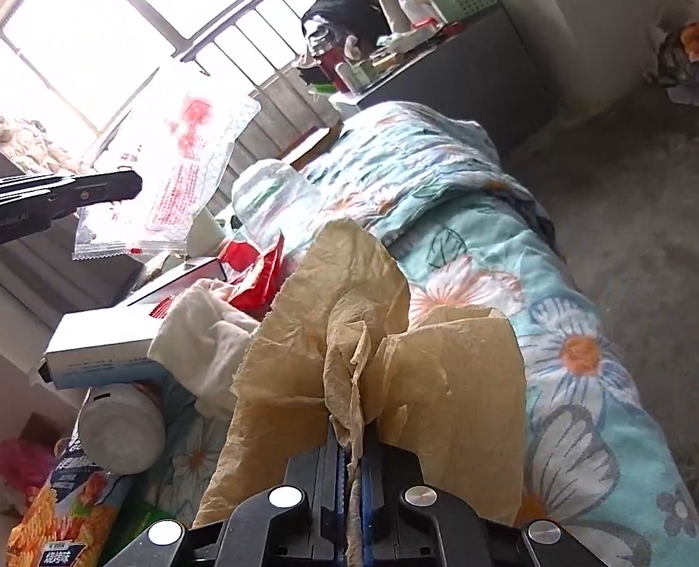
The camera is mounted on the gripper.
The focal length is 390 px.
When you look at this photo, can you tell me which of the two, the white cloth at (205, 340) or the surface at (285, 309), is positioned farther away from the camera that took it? the white cloth at (205, 340)
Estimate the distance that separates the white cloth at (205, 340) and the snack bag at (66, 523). 183 mm
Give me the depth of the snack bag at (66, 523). 185 mm
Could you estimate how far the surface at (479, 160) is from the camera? 261 mm
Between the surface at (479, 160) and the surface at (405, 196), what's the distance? 68 mm
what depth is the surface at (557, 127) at 1046 mm
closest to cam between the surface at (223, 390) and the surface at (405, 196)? the surface at (223, 390)
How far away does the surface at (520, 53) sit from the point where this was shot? 967 mm
